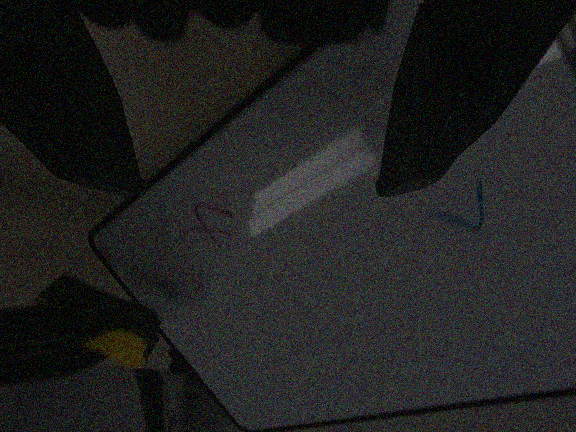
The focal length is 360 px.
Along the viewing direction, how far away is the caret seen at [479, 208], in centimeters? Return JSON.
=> {"estimate_cm": 15.1}
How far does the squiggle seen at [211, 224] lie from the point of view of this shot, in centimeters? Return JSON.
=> {"estimate_cm": 20.6}
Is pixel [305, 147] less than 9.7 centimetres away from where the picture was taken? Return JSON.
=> {"estimate": false}
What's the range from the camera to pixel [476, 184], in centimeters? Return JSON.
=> {"estimate_cm": 14.7}
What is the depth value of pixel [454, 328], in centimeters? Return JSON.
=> {"estimate_cm": 17.9}
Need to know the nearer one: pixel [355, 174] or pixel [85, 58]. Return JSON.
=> {"estimate": "pixel [85, 58]"}
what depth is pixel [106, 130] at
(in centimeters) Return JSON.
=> {"estimate_cm": 8.5}
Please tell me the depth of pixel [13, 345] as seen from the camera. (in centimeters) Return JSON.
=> {"estimate_cm": 16.5}
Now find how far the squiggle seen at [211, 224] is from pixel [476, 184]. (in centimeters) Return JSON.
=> {"estimate_cm": 13.8}
